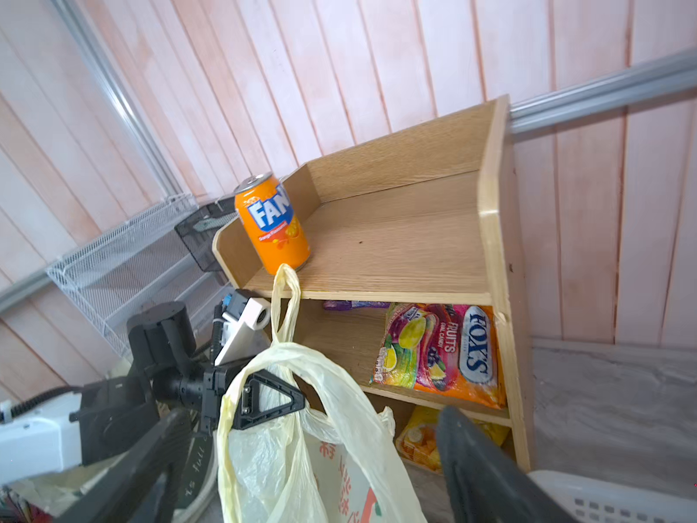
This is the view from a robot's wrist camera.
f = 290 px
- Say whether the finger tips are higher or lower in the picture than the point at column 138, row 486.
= Higher.
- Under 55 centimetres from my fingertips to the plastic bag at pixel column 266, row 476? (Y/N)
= Y.
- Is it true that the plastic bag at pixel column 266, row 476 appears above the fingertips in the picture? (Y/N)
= N.
